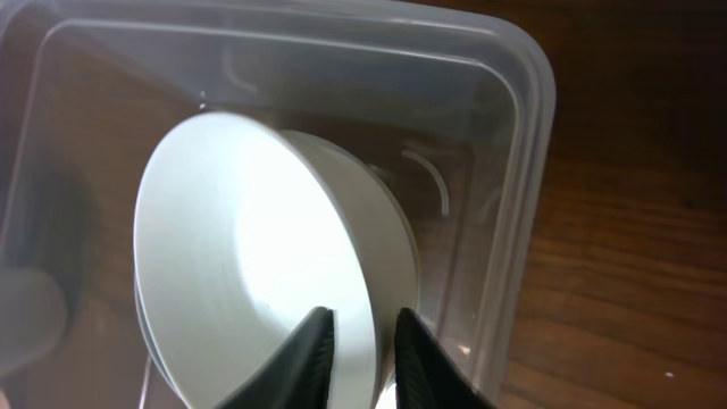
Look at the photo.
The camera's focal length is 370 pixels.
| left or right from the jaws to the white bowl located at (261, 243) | left |
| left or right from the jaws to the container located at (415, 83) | right |
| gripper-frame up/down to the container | up: 0.05 meters |
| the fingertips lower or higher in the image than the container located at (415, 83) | lower |
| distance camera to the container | 0.18 meters |
